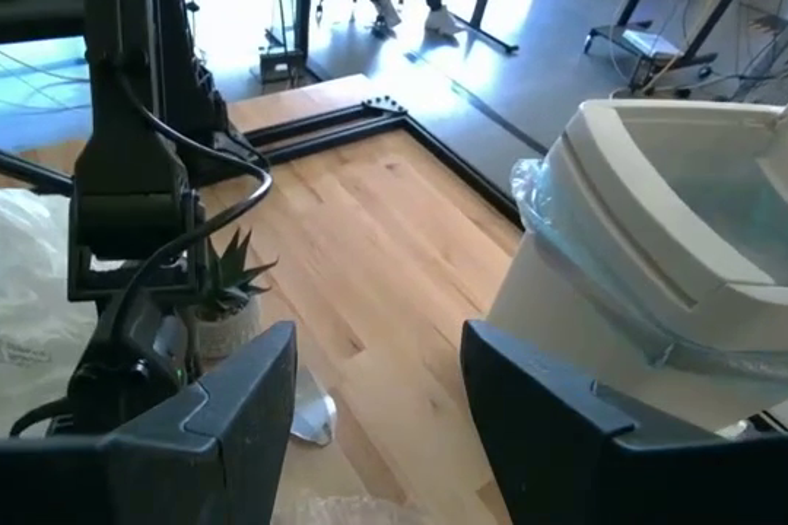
Moving straight along its axis, the tool tip reaches the level of the small green spiky potted plant at column 223, row 292 after 32 centimeters.
Relative to the end effector, the small green spiky potted plant at column 223, row 292 falls on the left.
Centering the tool tip on the light-blue bag at column 537, row 190 calls for a sideways translation of 13 centimeters to the right.
